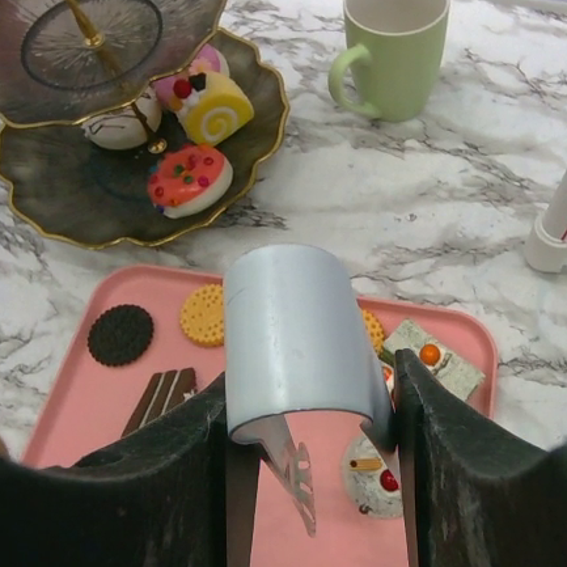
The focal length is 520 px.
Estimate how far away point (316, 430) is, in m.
0.351
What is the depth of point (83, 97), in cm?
31.4
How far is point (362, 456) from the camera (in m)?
0.313
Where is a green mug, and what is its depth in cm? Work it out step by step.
Pixel: (394, 13)
Opposite edges: (346, 35), (441, 55)
Size in the image = sqrt((441 - 346)^2 + (55 - 35)^2) = 97 px
Real size ≈ 7.7 cm
Depth = focal length * real size / size in the image = 520 * 7.7 / 97 = 41.3 cm
